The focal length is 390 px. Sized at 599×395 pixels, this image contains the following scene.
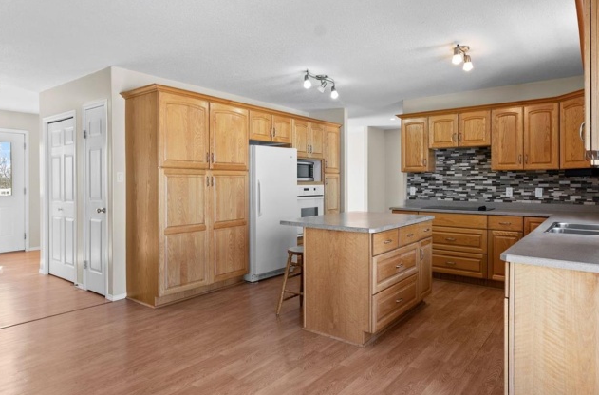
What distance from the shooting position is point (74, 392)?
227 cm

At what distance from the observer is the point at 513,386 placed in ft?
5.89

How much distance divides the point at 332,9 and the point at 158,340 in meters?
2.75

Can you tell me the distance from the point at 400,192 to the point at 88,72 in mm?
6654

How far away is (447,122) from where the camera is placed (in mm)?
4969

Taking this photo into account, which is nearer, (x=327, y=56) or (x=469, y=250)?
(x=327, y=56)

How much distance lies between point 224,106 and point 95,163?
1.51 metres

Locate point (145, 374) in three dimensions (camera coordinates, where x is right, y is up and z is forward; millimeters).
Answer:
(-961, -1102, 2480)

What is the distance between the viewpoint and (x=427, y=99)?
541 centimetres

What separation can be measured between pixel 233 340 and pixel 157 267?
1247 millimetres

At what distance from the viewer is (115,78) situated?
3.97 m

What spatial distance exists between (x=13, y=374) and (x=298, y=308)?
2170 mm

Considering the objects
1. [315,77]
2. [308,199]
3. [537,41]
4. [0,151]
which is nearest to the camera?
[537,41]

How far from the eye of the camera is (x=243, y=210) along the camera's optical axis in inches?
184

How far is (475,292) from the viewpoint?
13.9 ft

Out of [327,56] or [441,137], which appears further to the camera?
[441,137]

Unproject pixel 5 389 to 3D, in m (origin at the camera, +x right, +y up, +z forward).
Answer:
(-1.72, -1.12, 2.32)

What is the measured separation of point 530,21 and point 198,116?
306 cm

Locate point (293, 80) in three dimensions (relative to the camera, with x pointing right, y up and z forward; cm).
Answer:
(-7, 138, 453)

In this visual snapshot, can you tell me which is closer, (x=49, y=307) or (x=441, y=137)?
(x=49, y=307)

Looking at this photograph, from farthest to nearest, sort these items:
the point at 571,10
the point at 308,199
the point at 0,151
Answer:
the point at 0,151 > the point at 308,199 > the point at 571,10

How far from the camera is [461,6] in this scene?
2633 millimetres

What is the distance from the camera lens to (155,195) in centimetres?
378
